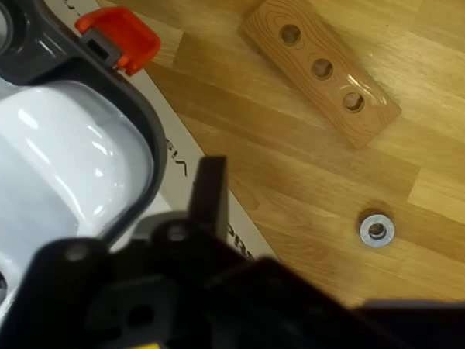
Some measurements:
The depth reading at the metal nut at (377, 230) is 400 mm.
